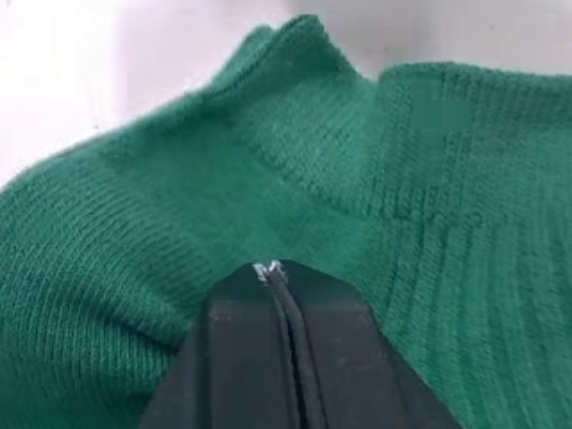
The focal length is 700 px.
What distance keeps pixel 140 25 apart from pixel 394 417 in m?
0.153

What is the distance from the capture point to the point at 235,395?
0.210 feet

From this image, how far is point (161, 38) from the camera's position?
18.4cm

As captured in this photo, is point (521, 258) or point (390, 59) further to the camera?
point (390, 59)

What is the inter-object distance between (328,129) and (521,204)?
3.4 cm

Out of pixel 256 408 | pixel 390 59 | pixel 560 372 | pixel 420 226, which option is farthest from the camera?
pixel 390 59

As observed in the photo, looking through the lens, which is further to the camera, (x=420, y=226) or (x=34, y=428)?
(x=420, y=226)

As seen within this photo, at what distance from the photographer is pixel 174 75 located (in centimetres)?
17.0

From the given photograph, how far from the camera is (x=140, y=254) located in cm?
9.5

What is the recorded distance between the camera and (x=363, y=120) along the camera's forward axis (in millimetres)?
124

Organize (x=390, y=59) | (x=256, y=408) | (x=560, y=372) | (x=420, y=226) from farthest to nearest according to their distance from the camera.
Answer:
1. (x=390, y=59)
2. (x=420, y=226)
3. (x=560, y=372)
4. (x=256, y=408)

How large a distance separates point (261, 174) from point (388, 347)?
1.89 inches

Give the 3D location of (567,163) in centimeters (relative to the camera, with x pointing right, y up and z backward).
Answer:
(4.3, 0.8, -11.2)

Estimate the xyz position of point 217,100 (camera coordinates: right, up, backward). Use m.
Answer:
(-0.012, 0.020, -0.122)

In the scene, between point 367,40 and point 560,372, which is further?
point 367,40

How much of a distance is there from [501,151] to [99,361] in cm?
7.0

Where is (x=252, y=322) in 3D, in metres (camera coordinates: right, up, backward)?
(-0.004, -0.012, -0.074)

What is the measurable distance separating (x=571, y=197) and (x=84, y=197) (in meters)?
0.070

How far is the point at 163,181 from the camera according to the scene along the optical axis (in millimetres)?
108

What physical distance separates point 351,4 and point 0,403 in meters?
0.125

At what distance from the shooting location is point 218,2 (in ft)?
0.623

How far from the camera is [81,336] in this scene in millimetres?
88

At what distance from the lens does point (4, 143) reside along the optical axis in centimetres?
16.7
